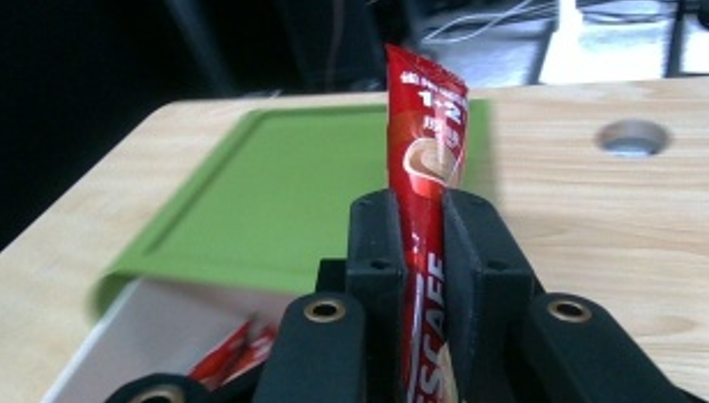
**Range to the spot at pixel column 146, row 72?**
1046 millimetres

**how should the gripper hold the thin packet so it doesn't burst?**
grip it gently, without squeezing hard

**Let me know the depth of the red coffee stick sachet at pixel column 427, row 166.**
108 millimetres

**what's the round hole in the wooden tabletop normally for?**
holes like that are usually for passing cables through the desk.

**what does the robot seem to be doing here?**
it seems to be moving a red stick packet that it's holding between its jaws, near an open box.

